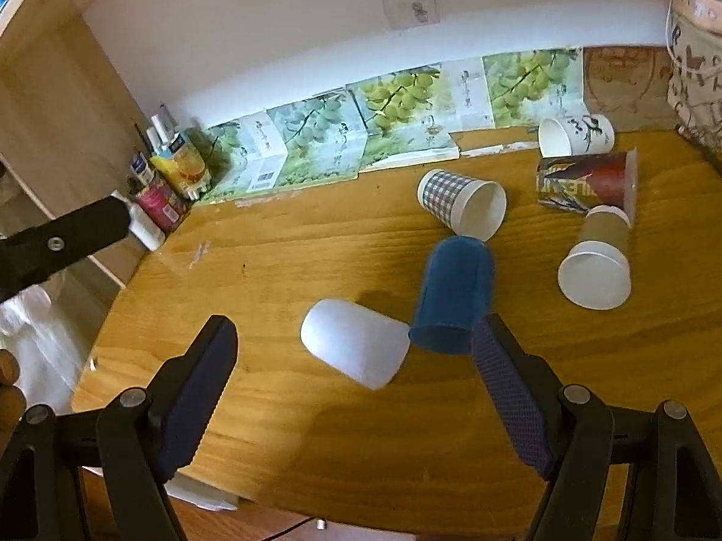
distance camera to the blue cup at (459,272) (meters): 0.315
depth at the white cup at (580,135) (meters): 0.371
